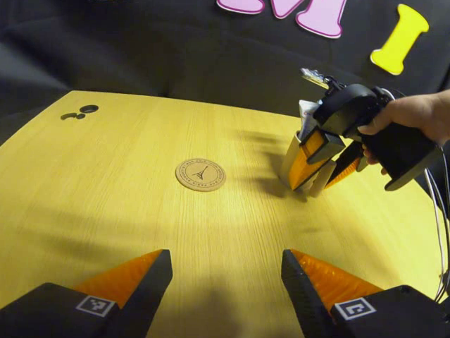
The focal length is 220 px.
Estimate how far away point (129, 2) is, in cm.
37.7
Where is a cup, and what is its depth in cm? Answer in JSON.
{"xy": [293, 155], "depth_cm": 38.9}
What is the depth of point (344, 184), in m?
0.45
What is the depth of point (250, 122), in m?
0.60
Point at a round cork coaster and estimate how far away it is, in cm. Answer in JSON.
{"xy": [201, 174], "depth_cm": 39.0}
